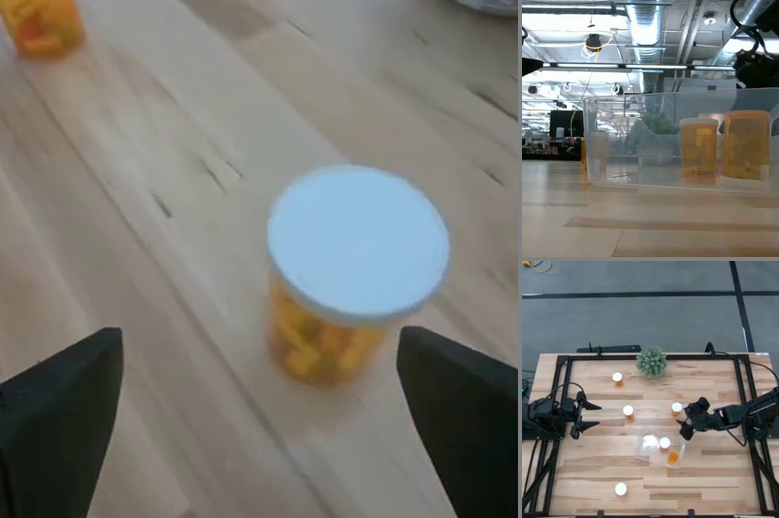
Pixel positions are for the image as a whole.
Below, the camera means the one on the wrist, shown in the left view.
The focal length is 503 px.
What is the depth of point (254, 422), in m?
0.166
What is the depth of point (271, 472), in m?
0.158
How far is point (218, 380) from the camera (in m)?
0.174
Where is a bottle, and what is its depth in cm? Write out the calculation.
Position in the image: (355, 265)
Edges: (270, 276), (446, 273)
Apparent size = √((446 - 270)² + (276 - 273)²) = 176 px
Physical size ≈ 4.2 cm
Distance from the camera = focal length × physical size / apparent size = 503 × 4.2 / 176 = 12.0 cm
